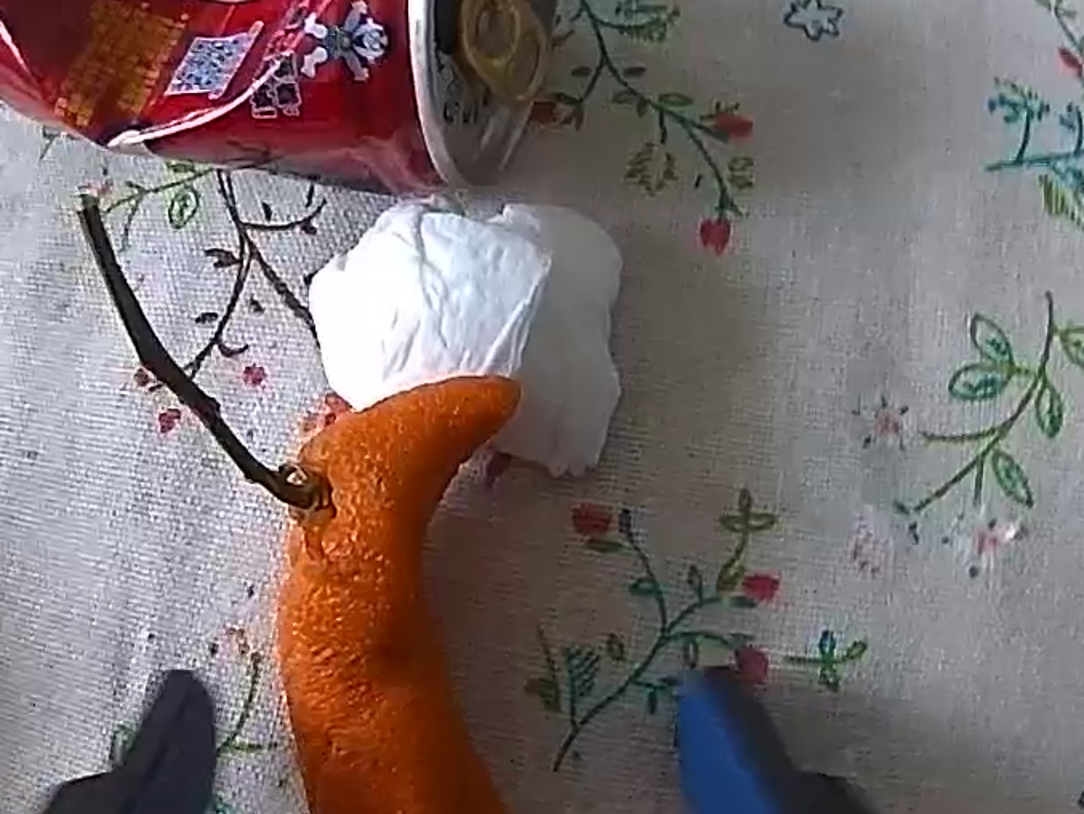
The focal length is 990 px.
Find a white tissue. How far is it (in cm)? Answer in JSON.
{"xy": [433, 298], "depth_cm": 12.1}
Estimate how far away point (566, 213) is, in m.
0.132
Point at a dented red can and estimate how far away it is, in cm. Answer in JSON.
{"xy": [327, 2], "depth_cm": 11.1}
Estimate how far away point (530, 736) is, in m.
0.123
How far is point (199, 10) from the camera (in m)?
0.129
